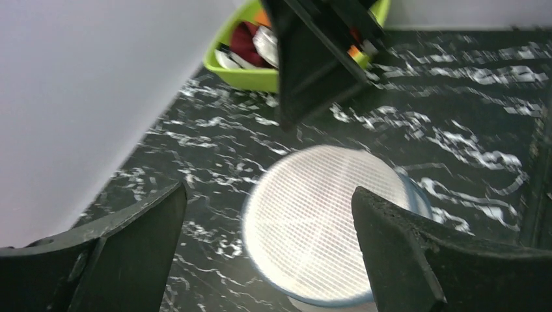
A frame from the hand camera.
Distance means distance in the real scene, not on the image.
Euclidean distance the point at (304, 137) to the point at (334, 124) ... 5.6 centimetres
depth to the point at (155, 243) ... 11.2 centimetres
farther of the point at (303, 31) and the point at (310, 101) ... the point at (310, 101)
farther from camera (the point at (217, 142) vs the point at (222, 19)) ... the point at (222, 19)
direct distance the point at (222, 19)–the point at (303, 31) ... 73.3 centimetres
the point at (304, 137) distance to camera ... 49.8 centimetres
